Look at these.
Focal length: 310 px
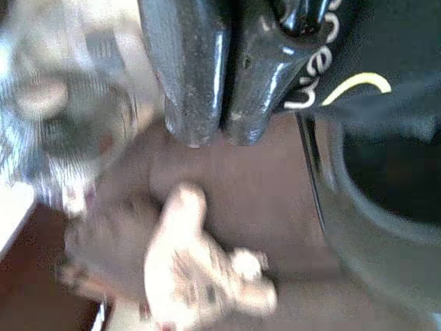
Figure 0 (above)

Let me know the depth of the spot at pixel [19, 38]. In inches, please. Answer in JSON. {"value_in": 33.9}
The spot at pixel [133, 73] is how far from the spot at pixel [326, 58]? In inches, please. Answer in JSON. {"value_in": 32.8}
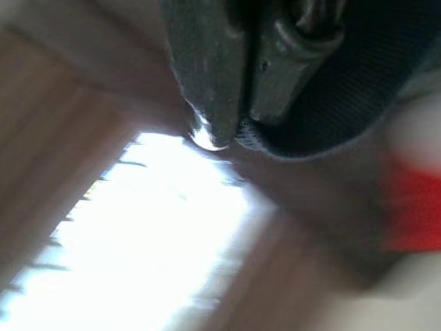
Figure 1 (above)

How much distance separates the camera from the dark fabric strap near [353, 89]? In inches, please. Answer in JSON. {"value_in": 3.4}
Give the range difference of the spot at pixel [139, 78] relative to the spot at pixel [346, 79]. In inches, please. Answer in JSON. {"value_in": 31.7}
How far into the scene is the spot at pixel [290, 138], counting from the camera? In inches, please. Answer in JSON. {"value_in": 3.5}
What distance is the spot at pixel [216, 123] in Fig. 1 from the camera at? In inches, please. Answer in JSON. {"value_in": 3.1}
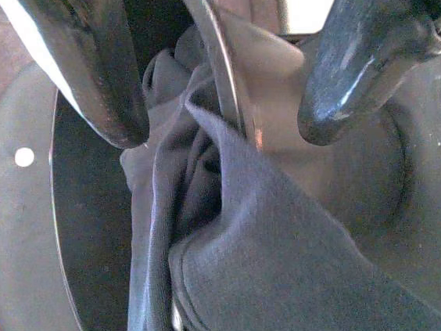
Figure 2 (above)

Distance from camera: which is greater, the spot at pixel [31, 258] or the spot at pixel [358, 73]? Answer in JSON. {"value": "spot at pixel [31, 258]"}
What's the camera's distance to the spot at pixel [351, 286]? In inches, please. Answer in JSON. {"value_in": 3.0}
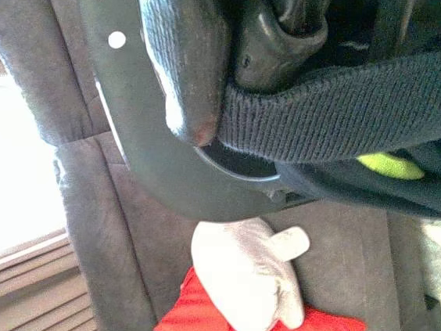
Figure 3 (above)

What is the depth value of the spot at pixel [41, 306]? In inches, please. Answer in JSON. {"value_in": 39.9}
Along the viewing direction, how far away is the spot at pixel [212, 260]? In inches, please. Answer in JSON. {"value_in": 26.0}
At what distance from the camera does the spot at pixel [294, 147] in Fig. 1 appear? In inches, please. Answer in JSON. {"value_in": 3.5}
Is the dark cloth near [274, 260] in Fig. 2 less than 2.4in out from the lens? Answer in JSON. {"value": false}
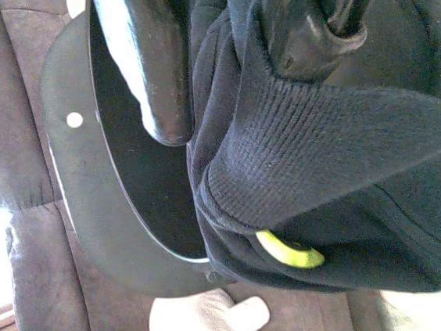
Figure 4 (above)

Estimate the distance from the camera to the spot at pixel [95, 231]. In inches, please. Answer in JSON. {"value_in": 15.4}
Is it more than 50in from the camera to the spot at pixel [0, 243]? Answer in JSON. {"value": false}
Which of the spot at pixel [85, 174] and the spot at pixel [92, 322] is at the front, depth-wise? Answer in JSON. {"value": "spot at pixel [85, 174]"}
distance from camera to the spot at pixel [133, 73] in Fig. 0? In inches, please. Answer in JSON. {"value_in": 33.0}
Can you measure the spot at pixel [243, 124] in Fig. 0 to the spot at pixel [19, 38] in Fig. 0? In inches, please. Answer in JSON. {"value_in": 40.7}
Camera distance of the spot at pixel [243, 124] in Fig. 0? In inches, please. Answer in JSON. {"value_in": 3.1}
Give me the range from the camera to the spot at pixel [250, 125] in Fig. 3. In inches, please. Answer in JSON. {"value_in": 2.8}
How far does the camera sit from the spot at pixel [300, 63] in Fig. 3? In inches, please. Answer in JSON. {"value_in": 2.5}
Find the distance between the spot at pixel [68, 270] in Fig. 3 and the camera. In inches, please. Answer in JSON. {"value_in": 41.8}
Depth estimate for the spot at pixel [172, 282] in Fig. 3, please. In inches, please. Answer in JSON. {"value_in": 37.3}
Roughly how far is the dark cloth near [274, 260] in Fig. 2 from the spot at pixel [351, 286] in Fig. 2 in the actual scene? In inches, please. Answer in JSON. {"value_in": 0.7}
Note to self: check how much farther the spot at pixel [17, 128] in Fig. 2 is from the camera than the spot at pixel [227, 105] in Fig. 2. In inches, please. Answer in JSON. {"value_in": 10.1}
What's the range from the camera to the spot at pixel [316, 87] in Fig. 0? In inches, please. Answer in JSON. {"value_in": 3.2}
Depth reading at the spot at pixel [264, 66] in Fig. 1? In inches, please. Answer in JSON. {"value_in": 2.4}
